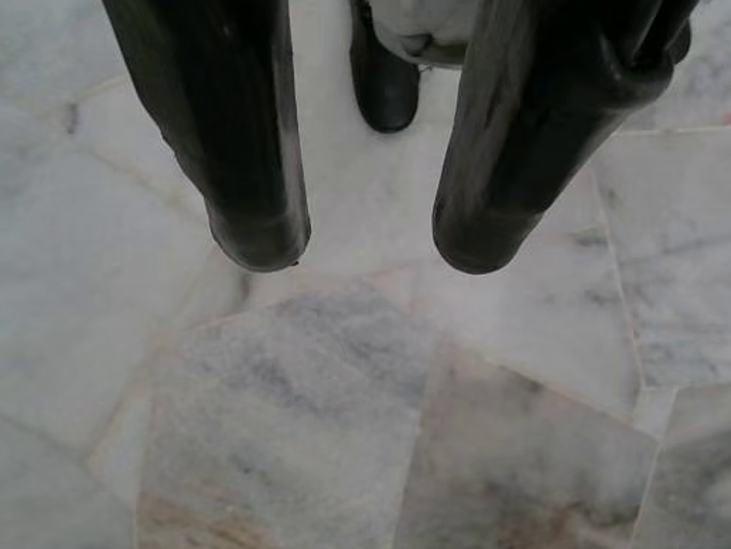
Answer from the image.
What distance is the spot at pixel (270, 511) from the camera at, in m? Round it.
0.67 m.
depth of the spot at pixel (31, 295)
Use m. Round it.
0.61 m.
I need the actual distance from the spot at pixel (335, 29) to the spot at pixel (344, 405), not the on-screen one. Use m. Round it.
0.42 m.
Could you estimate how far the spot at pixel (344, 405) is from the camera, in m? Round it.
0.66 m.
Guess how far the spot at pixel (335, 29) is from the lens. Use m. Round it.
0.60 m.
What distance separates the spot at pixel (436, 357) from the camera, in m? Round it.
0.66 m.
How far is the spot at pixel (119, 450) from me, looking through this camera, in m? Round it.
0.64 m.
